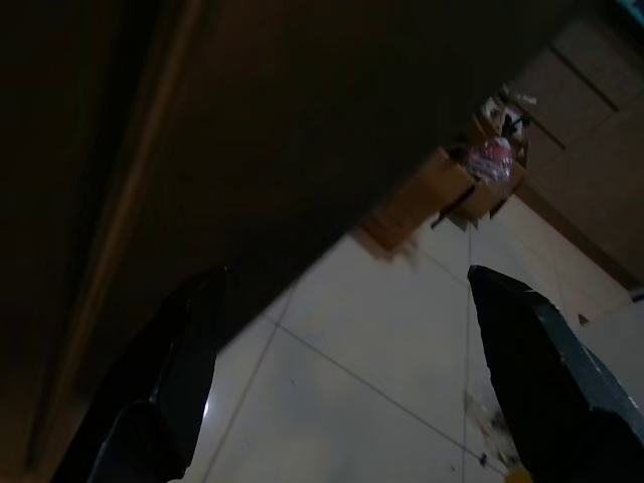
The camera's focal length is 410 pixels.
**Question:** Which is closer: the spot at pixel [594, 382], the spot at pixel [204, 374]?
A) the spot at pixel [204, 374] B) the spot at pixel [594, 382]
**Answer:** B)

